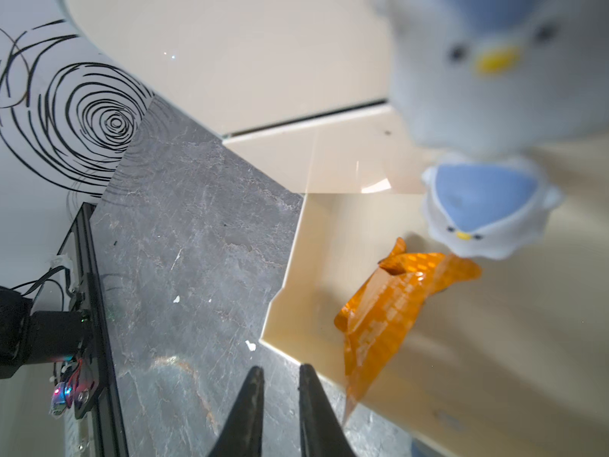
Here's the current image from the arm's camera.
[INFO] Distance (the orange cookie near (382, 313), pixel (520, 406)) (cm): 7.2
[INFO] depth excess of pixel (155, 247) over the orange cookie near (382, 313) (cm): 20.8
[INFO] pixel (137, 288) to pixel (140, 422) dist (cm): 14.1
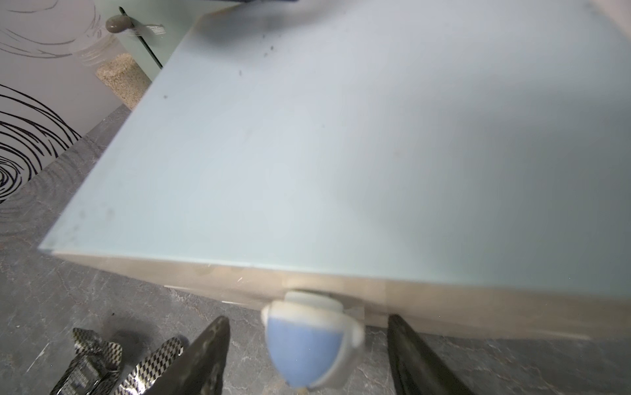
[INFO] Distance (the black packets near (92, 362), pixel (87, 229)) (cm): 22.5
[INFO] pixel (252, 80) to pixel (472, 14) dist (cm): 7.8
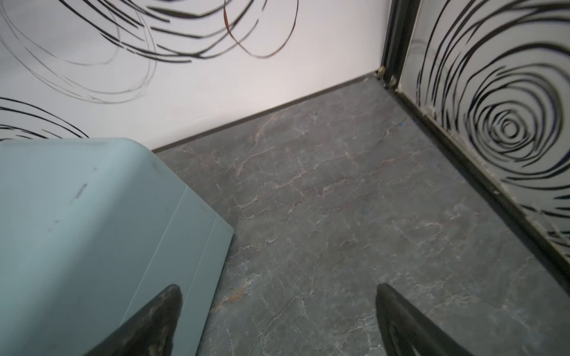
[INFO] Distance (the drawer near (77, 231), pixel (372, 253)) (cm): 23.6
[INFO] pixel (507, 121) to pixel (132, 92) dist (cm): 55.7
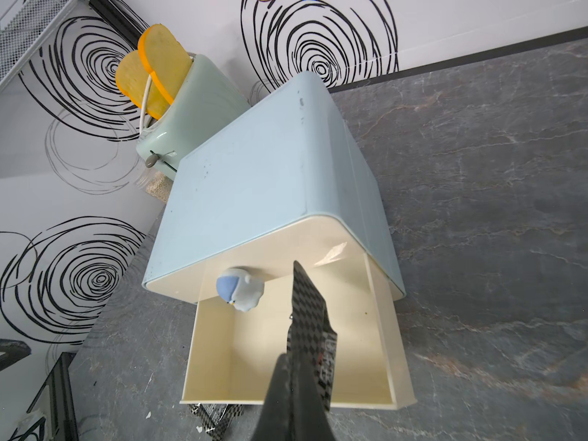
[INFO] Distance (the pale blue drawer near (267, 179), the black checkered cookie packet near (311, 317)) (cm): 8.4
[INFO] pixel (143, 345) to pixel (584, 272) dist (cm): 57.6
